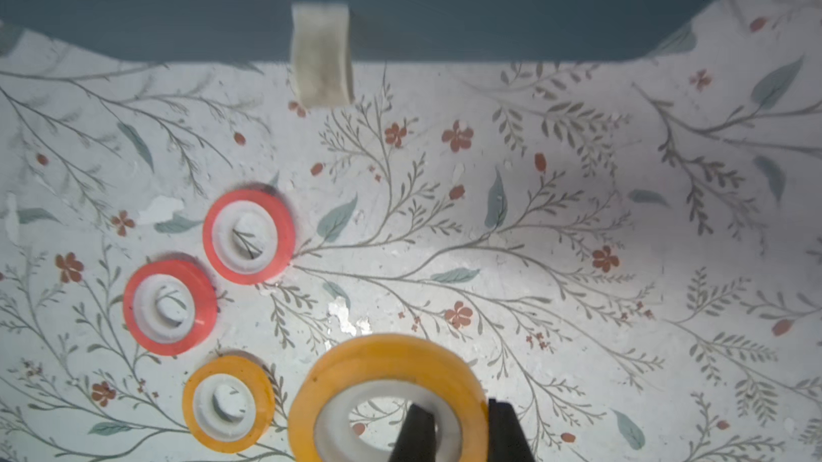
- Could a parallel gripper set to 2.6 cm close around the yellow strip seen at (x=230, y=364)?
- No.
